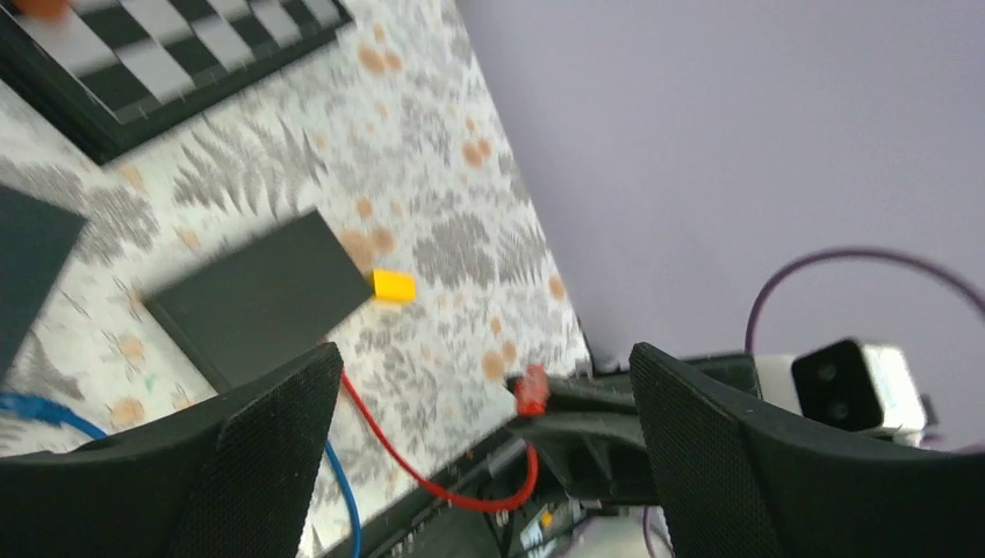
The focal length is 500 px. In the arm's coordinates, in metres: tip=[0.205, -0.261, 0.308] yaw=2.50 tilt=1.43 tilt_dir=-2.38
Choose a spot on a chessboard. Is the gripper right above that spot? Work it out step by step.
Chessboard: pixel (121, 69)
Spot straight below the gripper: (151, 451)
Gap right in the picture ~ -0.100 m
Gap up in the picture ~ 0.244 m
Picture right, in the arm's axes = (cos(yaw), sin(yaw)) = (cos(2.50), sin(2.50)) = (-0.801, 0.598)
Picture up, in the arm's axes = (-sin(yaw), cos(yaw)) = (-0.598, -0.801)
Move = gap right * picture right + gap up * picture up = -0.100 * (-0.801, 0.598) + 0.244 * (-0.598, -0.801) = (-0.066, -0.255) m
Goal = tip + move = (0.205, -0.261) + (-0.066, -0.255) = (0.139, -0.516) m
Distance to move = sqrt((-0.066)**2 + (-0.255)**2) = 0.263 m
Lined up (within 0.02 m)? 0.263 >= 0.02, so no
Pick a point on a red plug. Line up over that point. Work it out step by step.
Red plug: pixel (531, 390)
Spot straight below the gripper: (151, 451)
Gap right in the picture ~ 0.056 m
Gap up in the picture ~ 0.005 m
Picture right, in the arm's axes = (cos(yaw), sin(yaw)) = (cos(2.50), sin(2.50)) = (-0.801, 0.598)
Picture up, in the arm's axes = (-sin(yaw), cos(yaw)) = (-0.598, -0.801)
Move = gap right * picture right + gap up * picture up = 0.056 * (-0.801, 0.598) + 0.005 * (-0.598, -0.801) = (-0.048, 0.029) m
Goal = tip + move = (0.205, -0.261) + (-0.048, 0.029) = (0.157, -0.232) m
Distance to move = sqrt((-0.048)**2 + 0.029**2) = 0.056 m
Lined up to begin with (within 0.02 m)? 0.056 >= 0.02, so no
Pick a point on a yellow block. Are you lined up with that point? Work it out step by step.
Yellow block: pixel (392, 284)
Spot straight below the gripper: (151, 451)
Gap right in the picture ~ 0.158 m
Gap up in the picture ~ 0.178 m
Picture right, in the arm's axes = (cos(yaw), sin(yaw)) = (cos(2.50), sin(2.50)) = (-0.801, 0.598)
Picture up, in the arm's axes = (-sin(yaw), cos(yaw)) = (-0.598, -0.801)
Move = gap right * picture right + gap up * picture up = 0.158 * (-0.801, 0.598) + 0.178 * (-0.598, -0.801) = (-0.233, -0.048) m
Goal = tip + move = (0.205, -0.261) + (-0.233, -0.048) = (-0.028, -0.309) m
Distance to move = sqrt((-0.233)**2 + (-0.048)**2) = 0.238 m
Lined up (within 0.02 m)? 0.238 >= 0.02, so no
